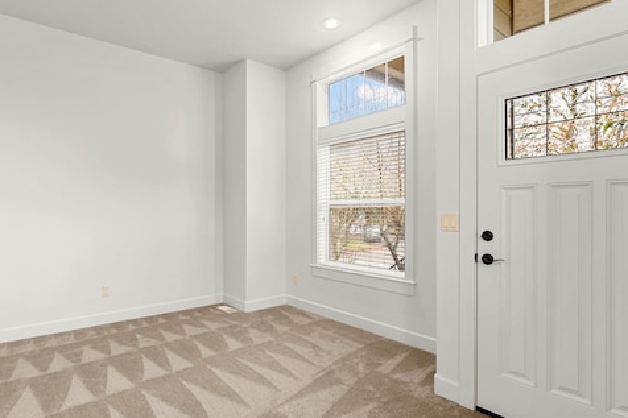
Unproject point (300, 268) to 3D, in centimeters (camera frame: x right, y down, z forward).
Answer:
(-18, 75, 472)

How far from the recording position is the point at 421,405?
2417 millimetres

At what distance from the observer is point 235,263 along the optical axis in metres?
4.70

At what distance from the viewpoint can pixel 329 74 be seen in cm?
436

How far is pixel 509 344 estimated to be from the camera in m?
2.26

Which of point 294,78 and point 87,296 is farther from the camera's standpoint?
point 294,78

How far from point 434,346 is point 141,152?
365 cm

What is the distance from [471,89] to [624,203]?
40.6 inches

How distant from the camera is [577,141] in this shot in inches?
82.2

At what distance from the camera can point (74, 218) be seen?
378 cm

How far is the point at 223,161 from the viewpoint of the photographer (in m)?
4.93

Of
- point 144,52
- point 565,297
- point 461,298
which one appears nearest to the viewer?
point 565,297

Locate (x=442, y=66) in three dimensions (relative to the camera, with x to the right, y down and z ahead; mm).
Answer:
(847, -944, 2603)

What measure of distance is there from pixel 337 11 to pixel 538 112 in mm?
2137

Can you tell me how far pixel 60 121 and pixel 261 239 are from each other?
2.50m

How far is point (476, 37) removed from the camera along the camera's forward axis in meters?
2.43

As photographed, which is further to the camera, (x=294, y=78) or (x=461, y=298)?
(x=294, y=78)

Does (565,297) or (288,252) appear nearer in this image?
(565,297)

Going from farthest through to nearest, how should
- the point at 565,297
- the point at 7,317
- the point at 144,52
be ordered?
the point at 144,52, the point at 7,317, the point at 565,297

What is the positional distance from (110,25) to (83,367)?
3.16 meters

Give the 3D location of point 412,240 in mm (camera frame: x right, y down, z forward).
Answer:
(896, 296, 3554)

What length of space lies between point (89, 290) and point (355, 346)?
9.25 ft

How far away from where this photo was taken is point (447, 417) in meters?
2.29
